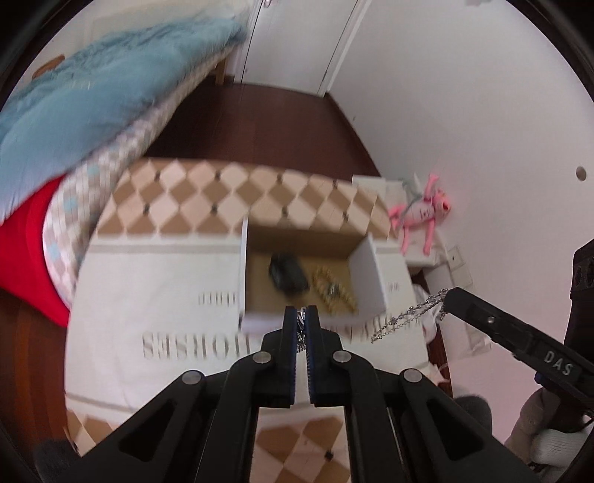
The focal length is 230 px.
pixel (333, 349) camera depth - 90mm
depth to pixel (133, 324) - 226mm
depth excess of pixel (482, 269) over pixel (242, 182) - 232mm
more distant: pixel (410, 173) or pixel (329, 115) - pixel (329, 115)
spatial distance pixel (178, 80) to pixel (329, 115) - 1562mm
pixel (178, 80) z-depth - 504mm
